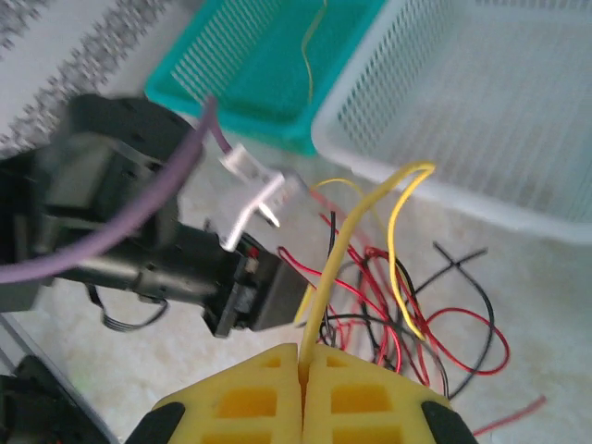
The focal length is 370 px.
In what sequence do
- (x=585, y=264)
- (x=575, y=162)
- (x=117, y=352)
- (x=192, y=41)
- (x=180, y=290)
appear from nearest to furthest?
(x=180, y=290), (x=585, y=264), (x=575, y=162), (x=117, y=352), (x=192, y=41)

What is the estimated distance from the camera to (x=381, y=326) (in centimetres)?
36.1

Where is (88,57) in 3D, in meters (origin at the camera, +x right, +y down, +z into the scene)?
(-0.357, -0.288, 0.617)

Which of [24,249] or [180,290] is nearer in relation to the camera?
[24,249]

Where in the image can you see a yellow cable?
(344, 227)

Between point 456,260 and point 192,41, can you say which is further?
point 192,41

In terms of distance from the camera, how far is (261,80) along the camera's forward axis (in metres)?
0.56

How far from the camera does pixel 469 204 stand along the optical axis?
0.28 meters

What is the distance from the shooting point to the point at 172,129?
0.20 metres

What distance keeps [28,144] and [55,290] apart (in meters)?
0.25

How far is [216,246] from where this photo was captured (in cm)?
26.6

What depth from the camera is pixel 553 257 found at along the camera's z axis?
33.4cm

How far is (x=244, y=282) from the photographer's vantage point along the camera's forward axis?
10.07 inches

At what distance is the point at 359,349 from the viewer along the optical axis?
359 mm

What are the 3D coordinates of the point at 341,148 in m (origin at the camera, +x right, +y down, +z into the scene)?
(0.042, -0.072, 0.338)

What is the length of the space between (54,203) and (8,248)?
0.04 metres

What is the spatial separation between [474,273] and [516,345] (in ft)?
0.23
